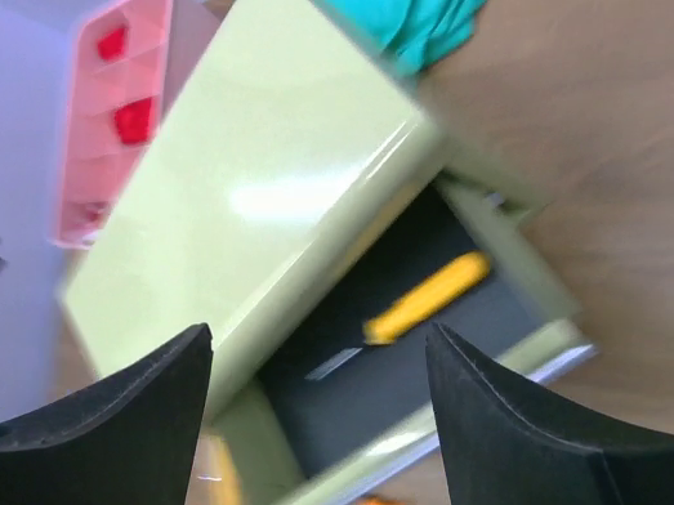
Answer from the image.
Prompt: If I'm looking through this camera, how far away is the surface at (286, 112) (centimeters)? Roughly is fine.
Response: 25cm.

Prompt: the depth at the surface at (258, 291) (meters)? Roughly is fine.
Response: 0.26m.

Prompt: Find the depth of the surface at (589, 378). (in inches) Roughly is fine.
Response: 13in.

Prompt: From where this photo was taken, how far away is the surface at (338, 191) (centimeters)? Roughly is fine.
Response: 24cm.

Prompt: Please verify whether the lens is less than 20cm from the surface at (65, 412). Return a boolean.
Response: True

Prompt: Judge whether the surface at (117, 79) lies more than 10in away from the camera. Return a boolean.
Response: True

